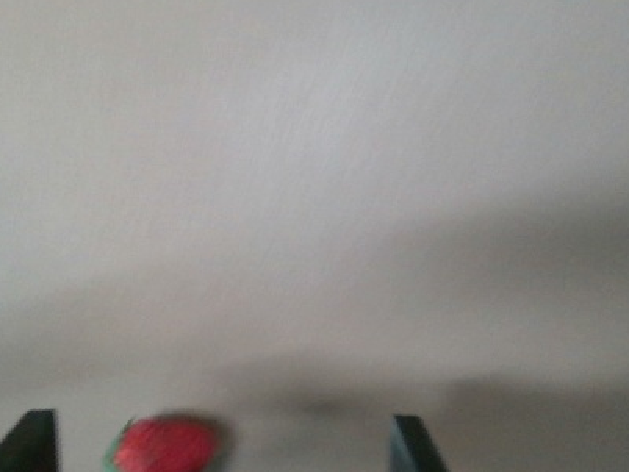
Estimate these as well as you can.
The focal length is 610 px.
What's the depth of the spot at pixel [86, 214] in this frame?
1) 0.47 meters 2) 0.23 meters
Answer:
2
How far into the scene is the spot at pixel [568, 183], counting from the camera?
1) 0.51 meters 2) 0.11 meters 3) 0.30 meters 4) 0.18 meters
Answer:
4
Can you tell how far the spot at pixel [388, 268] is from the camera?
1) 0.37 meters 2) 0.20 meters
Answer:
2
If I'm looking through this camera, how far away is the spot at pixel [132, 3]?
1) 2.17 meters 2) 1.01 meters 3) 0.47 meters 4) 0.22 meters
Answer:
4
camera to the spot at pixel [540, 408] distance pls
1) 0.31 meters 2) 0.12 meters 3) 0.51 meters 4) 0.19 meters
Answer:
4
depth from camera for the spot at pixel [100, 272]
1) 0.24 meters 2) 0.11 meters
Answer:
1
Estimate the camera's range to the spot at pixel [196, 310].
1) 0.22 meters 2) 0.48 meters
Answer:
1
